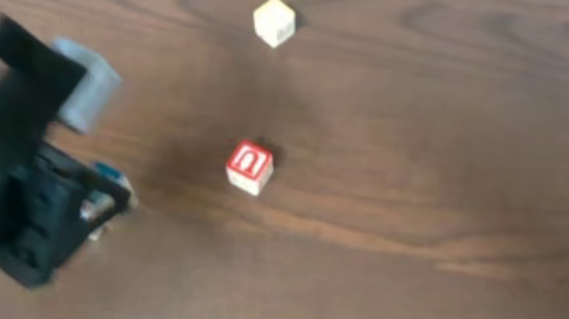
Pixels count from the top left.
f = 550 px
Tell me the distance from the viewpoint to pixel x=529, y=68.
54.8 cm
If I'm looking through this camera, how far away is pixel x=245, y=225?
47.6 cm
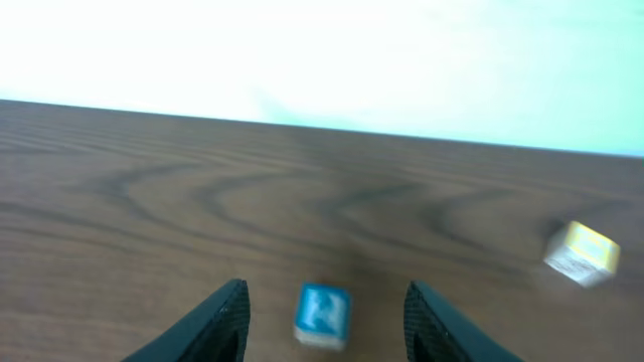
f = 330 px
Tell me the distance from the viewpoint to pixel x=355, y=331.
22.9 cm
If I'm looking through this camera, how far away is pixel x=377, y=53?
30.1 cm
